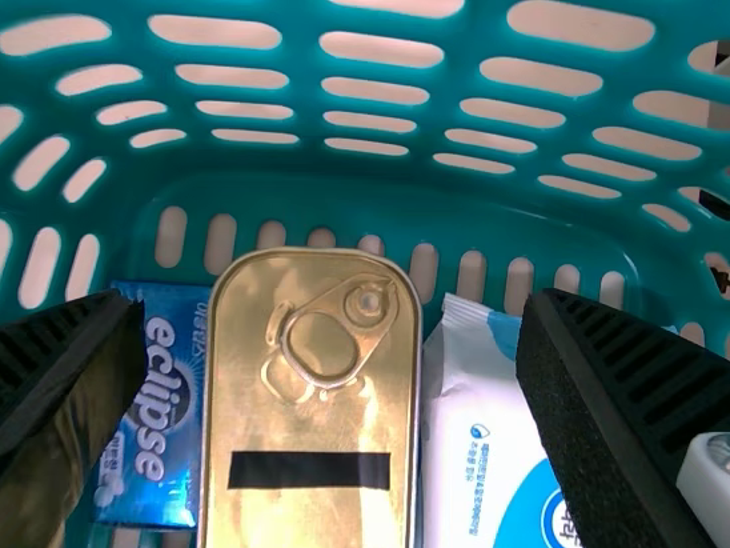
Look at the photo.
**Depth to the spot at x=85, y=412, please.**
The depth is 90 millimetres.

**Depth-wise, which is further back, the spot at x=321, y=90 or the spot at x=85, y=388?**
Farther: the spot at x=321, y=90

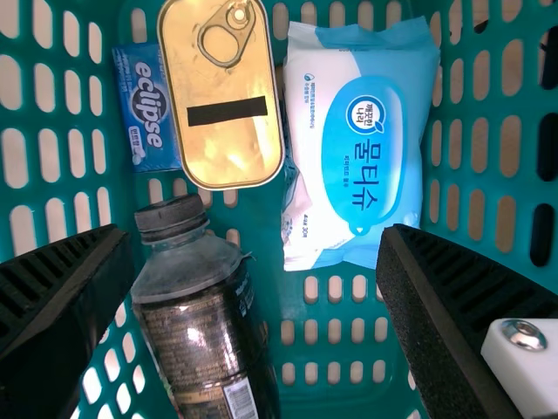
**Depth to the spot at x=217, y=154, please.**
The depth is 185 millimetres.

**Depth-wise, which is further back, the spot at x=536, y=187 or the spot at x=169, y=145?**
Farther: the spot at x=169, y=145

